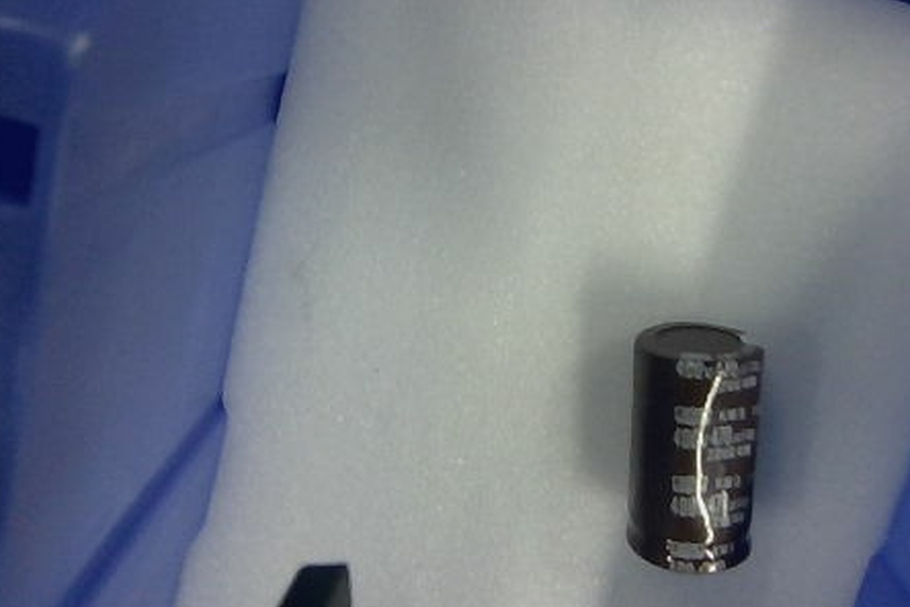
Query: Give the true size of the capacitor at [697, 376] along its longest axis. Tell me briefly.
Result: Around 6.3 cm, longest side.
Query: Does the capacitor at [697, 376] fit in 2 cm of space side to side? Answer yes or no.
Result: no
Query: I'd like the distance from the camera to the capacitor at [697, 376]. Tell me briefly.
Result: 23.1 cm from the camera.
